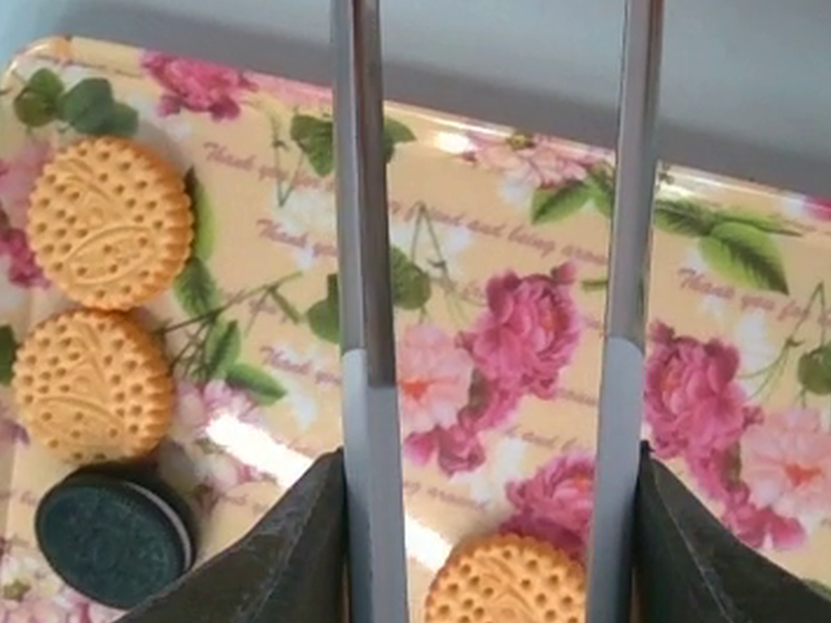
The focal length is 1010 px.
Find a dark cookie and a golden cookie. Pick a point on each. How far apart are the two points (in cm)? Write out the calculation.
Dark cookie: pixel (113, 535), depth ≈ 28.6 cm
Golden cookie: pixel (106, 207), depth ≈ 27.8 cm
Offset across the image ≈ 9.2 cm
Depth offset = 28.6 − 27.8 = 0.8 cm
Total distance = √(offset across the image² + depth offset²) = √(9.2² + 0.8²) = 9.2 cm
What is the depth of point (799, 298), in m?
0.26
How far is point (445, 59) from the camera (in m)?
0.27
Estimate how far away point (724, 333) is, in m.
0.26
